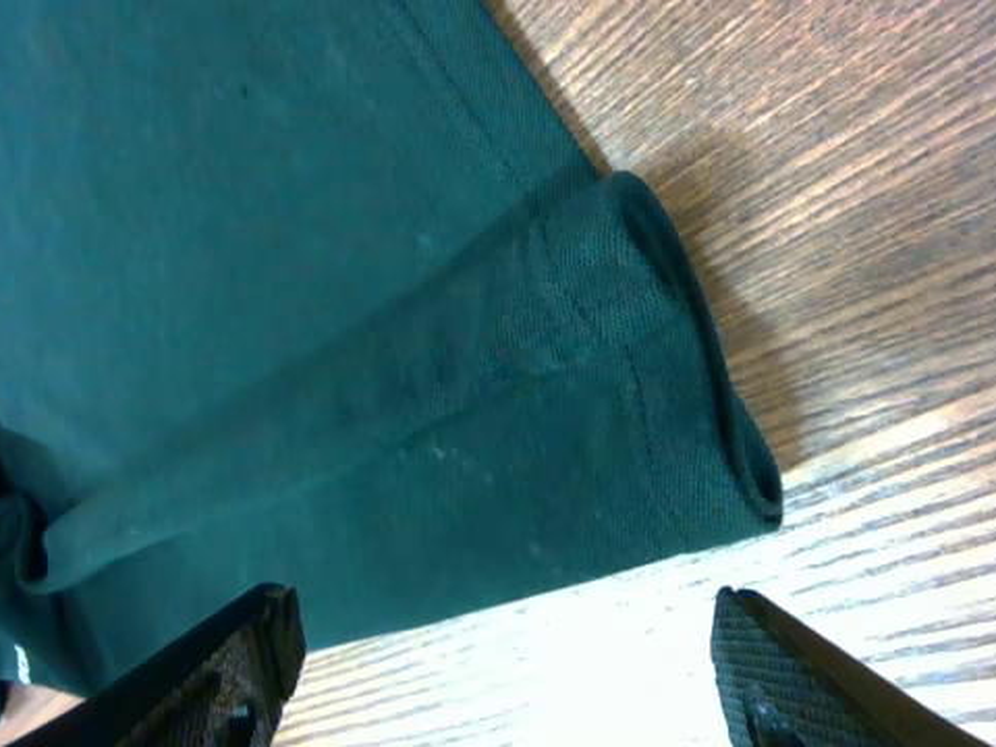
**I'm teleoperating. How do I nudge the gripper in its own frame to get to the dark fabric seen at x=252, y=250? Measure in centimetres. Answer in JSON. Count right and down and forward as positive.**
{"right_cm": -7.3, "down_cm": -2.3, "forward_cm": 11.5}

